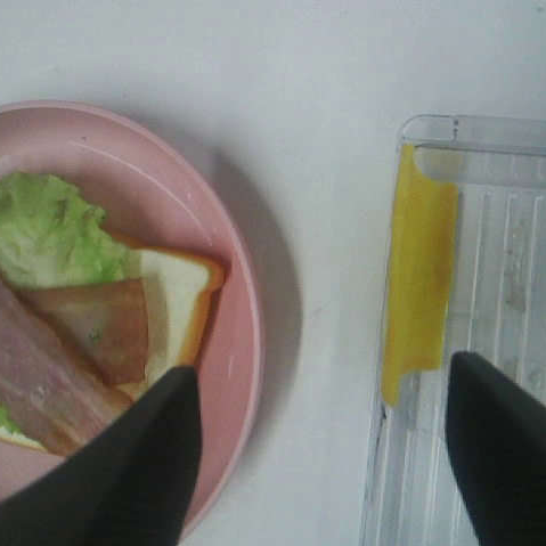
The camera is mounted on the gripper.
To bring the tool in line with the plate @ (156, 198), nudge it left.
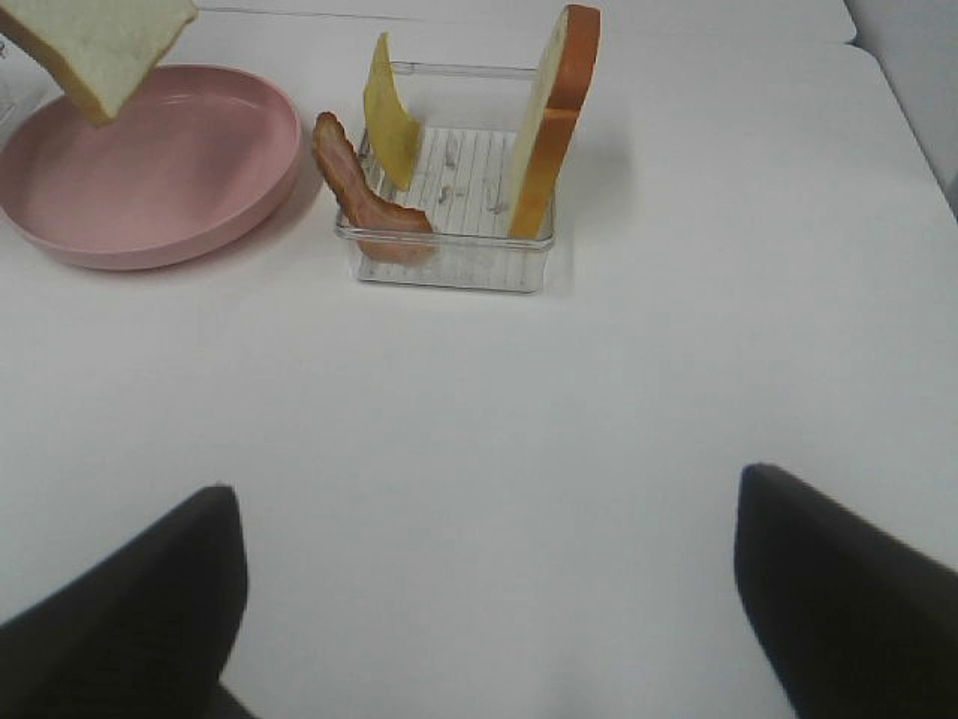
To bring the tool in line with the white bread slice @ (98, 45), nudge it left.
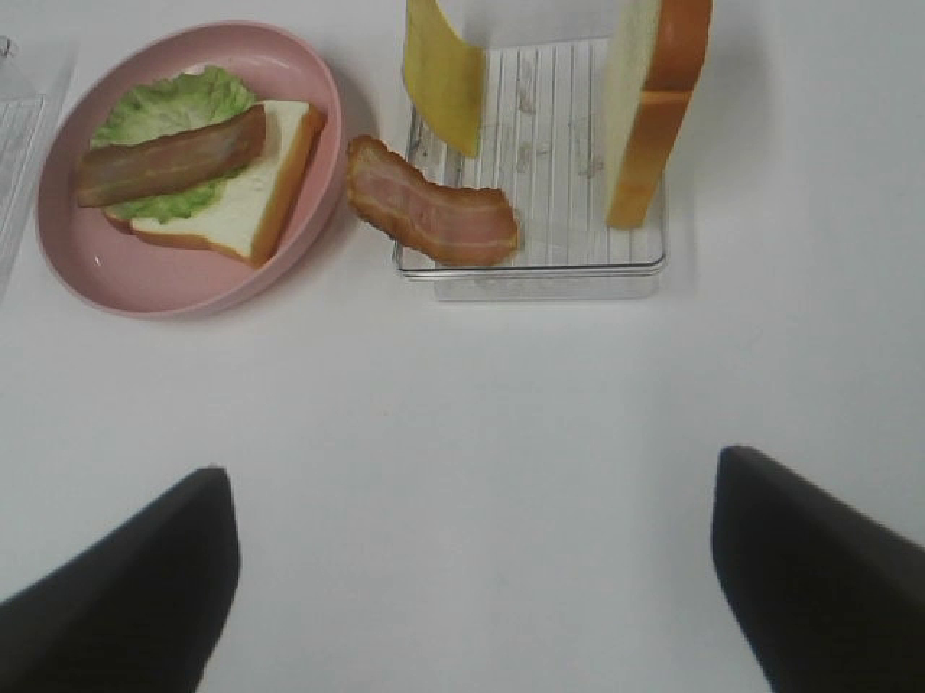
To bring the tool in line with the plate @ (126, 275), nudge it left.
